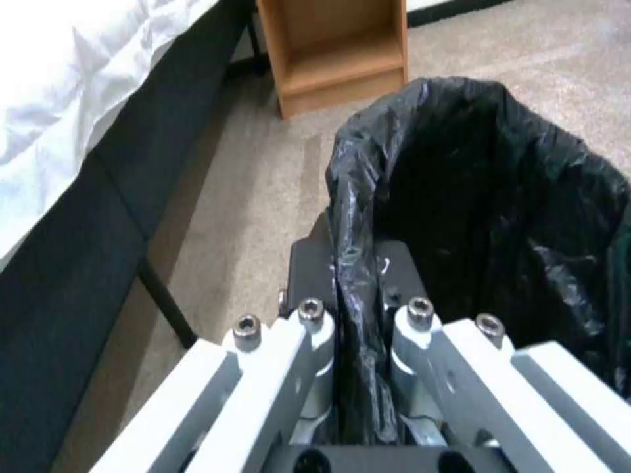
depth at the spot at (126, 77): 38.2 centimeters
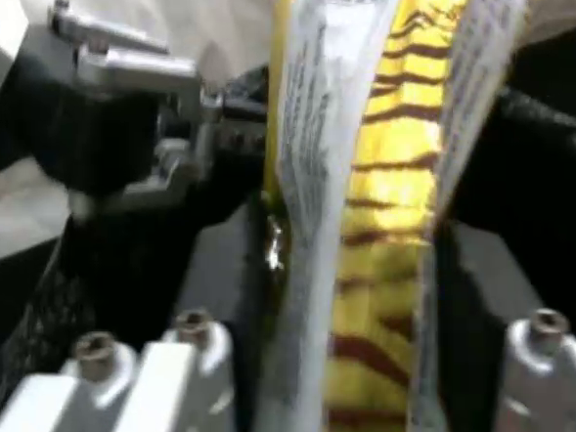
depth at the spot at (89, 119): 14.3 centimeters
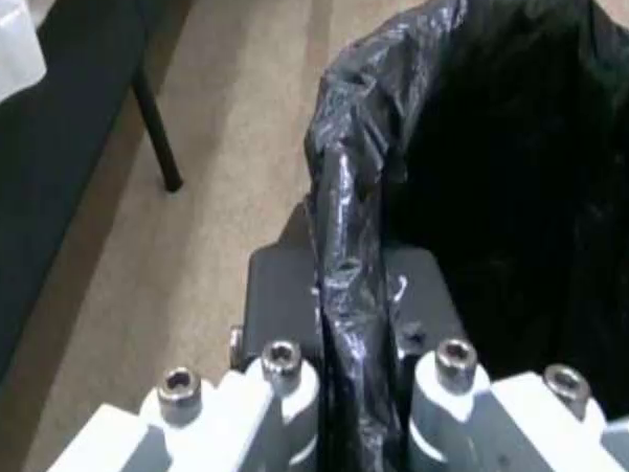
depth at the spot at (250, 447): 7.6 centimeters
